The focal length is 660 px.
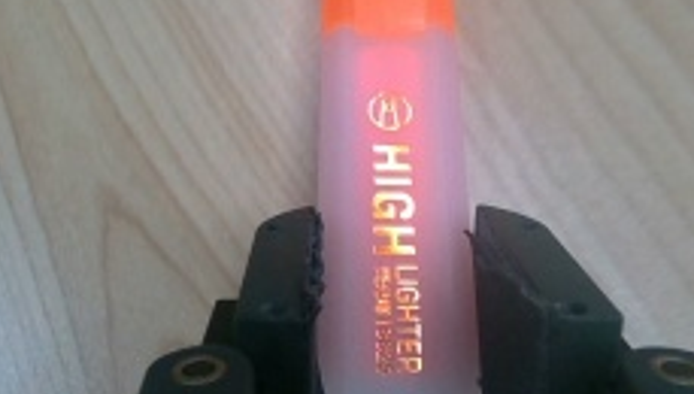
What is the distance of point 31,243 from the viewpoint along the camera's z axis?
12.0cm

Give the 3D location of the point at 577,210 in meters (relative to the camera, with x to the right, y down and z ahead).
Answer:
(0.042, 0.003, 0.121)

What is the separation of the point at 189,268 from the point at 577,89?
0.268 feet

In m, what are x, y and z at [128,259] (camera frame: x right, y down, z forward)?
(-0.040, 0.011, 0.119)

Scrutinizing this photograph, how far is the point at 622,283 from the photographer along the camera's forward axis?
0.117 metres

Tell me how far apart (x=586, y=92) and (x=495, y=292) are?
0.066 meters

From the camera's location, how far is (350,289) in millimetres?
86

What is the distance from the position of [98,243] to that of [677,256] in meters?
0.105

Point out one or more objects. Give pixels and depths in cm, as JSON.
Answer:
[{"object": "highlighter", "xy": [392, 165], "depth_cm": 9.2}]

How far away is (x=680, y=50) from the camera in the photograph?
13.2 centimetres

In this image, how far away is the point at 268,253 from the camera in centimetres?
8.2

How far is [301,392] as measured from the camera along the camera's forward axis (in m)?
0.070

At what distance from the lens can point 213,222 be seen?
0.121 meters

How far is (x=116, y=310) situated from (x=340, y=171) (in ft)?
0.171

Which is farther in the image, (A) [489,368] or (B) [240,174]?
(B) [240,174]

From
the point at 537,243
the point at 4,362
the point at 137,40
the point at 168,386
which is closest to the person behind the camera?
the point at 168,386

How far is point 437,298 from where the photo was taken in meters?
0.085

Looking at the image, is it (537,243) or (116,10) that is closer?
(537,243)
